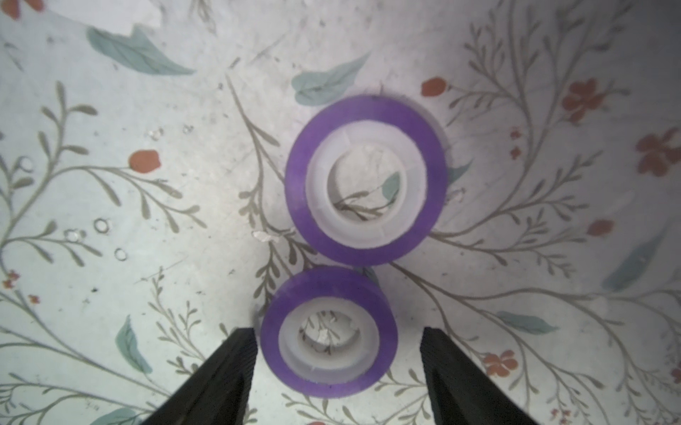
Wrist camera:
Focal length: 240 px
Distance of pixel x=382, y=318 from the lens, in meters? Just the number.
0.096
whats closer to the camera pixel x=85, y=47 or pixel x=122, y=298
pixel x=85, y=47
Pixel x=441, y=55 — depth, in meters? Just the number.
0.077
How far away does pixel x=256, y=148 sit from the point where this was shot, in meters? Just the number.
0.083
How far are pixel x=256, y=148 and pixel x=122, y=298 from each other, in meters? Just the number.
0.082
